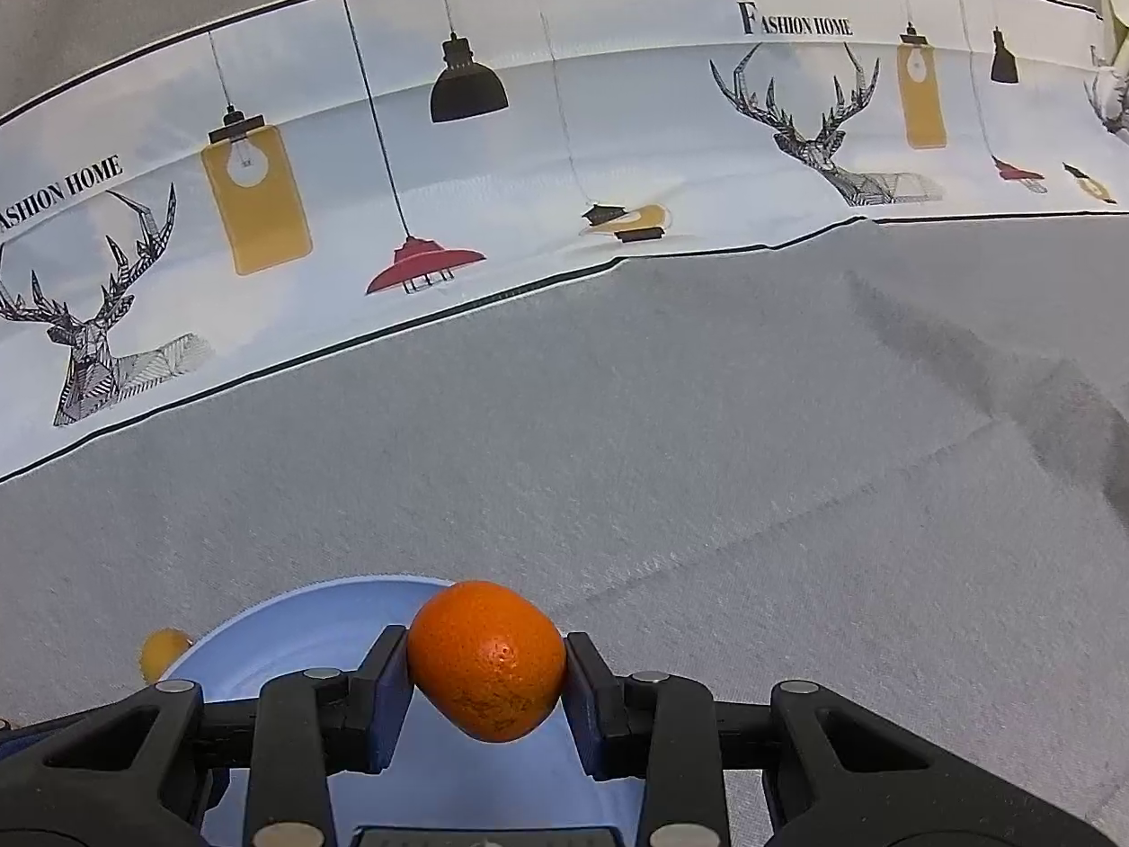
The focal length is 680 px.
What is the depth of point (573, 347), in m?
0.355
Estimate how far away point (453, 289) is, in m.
0.405
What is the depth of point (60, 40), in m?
0.319
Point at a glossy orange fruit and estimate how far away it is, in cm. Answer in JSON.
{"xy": [486, 657], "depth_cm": 12.0}
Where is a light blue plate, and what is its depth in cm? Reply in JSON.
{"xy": [447, 780], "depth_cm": 21.5}
